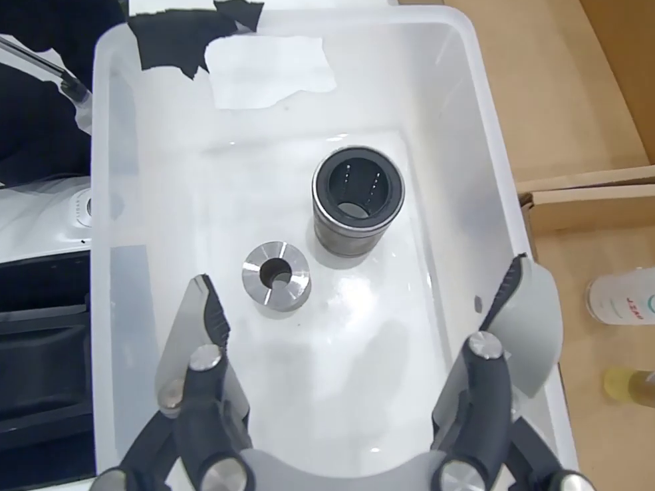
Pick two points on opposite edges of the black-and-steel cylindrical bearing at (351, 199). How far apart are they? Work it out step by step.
Actual size ~ 5.0 cm
Endpoints: (315, 174), (388, 225)
Apparent size = sqrt((388 - 315)**2 + (225 - 174)**2) = 89 px
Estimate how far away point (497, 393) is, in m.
0.076
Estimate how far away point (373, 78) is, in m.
0.208
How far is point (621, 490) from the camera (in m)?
0.220
